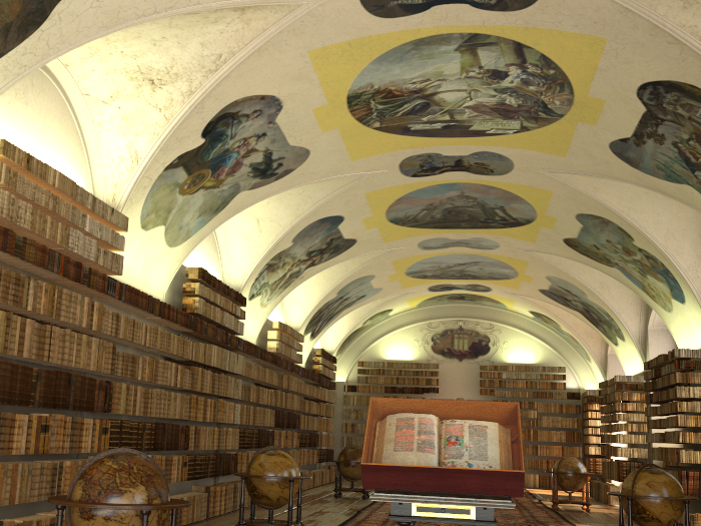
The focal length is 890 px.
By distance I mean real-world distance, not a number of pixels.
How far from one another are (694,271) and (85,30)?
583 inches

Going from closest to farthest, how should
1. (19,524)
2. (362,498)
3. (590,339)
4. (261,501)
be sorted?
(19,524) < (261,501) < (362,498) < (590,339)

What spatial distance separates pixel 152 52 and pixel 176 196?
11.4 feet

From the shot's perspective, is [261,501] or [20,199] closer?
[20,199]

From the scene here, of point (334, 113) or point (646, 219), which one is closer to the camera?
point (334, 113)

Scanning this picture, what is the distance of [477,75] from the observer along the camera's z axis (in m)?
14.6

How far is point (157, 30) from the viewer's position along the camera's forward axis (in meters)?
11.8

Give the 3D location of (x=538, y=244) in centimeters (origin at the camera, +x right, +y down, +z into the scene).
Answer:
(526, -51, 2543)

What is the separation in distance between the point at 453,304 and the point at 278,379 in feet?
49.0

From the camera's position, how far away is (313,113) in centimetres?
1536

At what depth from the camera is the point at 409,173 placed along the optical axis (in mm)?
19844

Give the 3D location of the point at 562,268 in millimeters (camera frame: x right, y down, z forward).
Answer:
(6302, 145, 27073)

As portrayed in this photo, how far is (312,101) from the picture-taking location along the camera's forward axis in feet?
48.8

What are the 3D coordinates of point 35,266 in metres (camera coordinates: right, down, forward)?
(-3.88, 0.04, 10.70)

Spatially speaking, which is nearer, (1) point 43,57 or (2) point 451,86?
(1) point 43,57

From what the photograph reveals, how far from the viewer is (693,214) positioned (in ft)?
63.2

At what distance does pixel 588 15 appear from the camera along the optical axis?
12084mm

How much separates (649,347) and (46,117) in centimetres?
2076

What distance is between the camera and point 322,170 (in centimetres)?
1828

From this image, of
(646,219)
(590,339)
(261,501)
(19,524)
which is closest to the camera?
(19,524)

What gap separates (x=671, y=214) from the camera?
1938 centimetres

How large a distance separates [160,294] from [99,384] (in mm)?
4355

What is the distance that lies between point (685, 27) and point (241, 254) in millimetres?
12116
